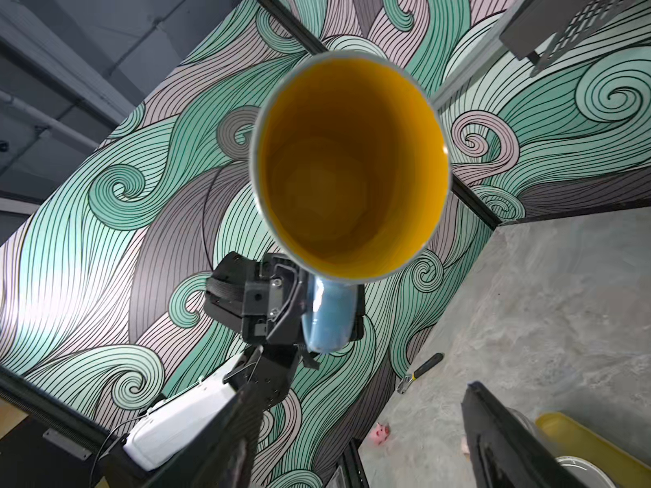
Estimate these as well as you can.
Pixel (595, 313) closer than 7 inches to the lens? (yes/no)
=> No
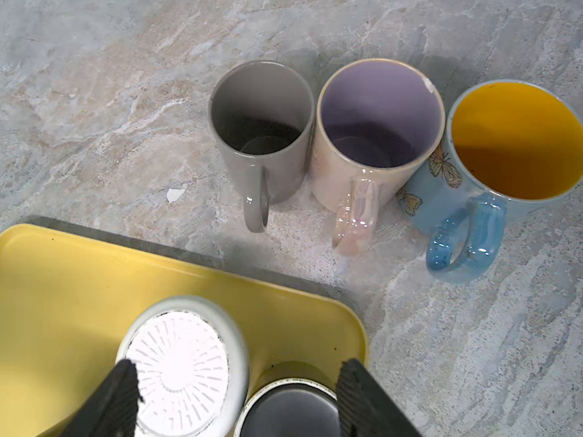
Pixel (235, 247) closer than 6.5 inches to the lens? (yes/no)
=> No
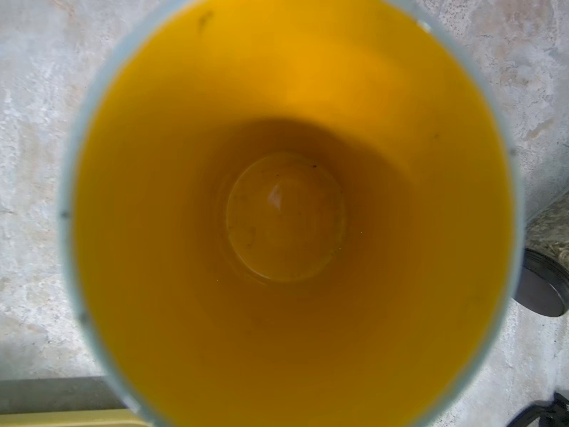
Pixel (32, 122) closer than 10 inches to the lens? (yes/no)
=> Yes
